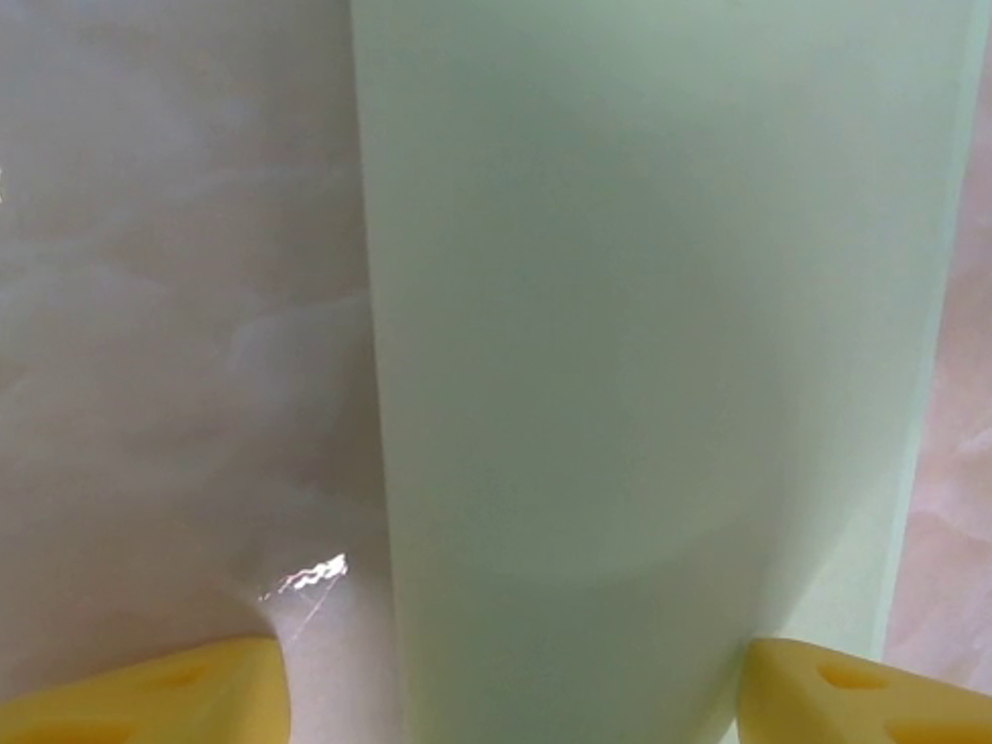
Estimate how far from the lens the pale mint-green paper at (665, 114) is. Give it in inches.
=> 3.4
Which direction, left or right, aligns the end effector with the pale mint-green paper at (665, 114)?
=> right
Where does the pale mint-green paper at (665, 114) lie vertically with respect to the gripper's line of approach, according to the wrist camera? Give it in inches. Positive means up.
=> 2.4
